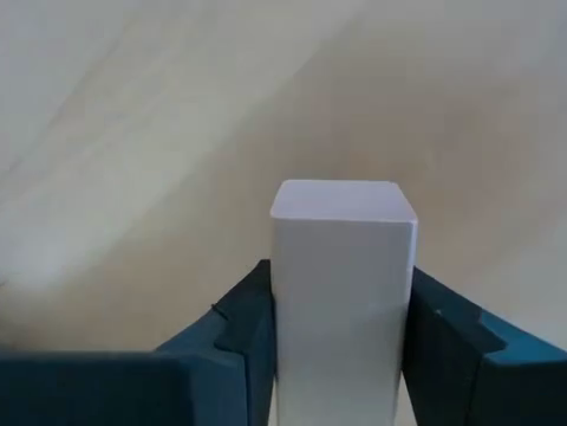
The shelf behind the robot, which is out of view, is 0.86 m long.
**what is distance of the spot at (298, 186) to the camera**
9.8 cm

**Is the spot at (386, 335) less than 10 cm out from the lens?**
yes

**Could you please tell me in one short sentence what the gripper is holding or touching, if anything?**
The gripper is holding a smooth, pale rectangular block between its dark fingers.

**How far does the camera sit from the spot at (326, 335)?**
8.3 cm

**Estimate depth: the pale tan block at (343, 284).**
7.9 cm

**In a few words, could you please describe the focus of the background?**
Soft and blurry

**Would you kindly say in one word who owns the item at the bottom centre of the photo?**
Unknown

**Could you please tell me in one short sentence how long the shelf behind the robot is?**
The shelf behind the robot is 0.86 m long.

